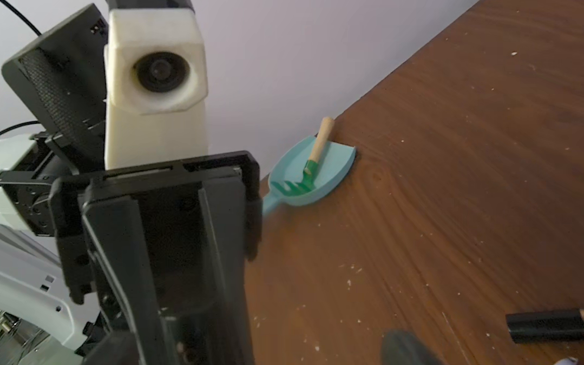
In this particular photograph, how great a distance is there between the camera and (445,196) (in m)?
0.460

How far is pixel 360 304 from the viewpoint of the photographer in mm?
436

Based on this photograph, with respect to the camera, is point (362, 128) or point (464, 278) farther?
point (362, 128)

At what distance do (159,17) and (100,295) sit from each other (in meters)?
0.117

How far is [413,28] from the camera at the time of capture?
2.192 ft

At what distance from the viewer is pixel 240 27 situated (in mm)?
584

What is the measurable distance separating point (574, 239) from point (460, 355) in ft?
0.446

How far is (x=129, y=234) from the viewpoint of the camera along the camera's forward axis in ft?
0.446

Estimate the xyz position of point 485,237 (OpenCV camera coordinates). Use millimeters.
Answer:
(190, 49, 404)

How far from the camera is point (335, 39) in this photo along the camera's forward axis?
0.640m

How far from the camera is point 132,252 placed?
0.435ft

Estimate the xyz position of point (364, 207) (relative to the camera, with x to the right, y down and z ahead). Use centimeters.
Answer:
(9.5, 2.9, 51.8)

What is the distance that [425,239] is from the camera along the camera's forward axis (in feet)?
1.441

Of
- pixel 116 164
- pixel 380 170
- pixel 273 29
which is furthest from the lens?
pixel 273 29

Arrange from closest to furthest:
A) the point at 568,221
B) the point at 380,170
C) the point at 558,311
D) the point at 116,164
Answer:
1. the point at 116,164
2. the point at 558,311
3. the point at 568,221
4. the point at 380,170

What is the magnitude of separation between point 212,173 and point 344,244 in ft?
1.169

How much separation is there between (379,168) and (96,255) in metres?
0.460

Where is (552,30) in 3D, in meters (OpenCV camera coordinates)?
(0.342, -0.192, 0.516)

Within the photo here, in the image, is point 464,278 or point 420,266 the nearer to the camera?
point 464,278

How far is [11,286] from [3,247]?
0.130 feet

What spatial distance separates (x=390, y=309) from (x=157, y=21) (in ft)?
1.218

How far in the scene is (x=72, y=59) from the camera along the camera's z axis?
184mm

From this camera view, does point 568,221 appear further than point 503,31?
No
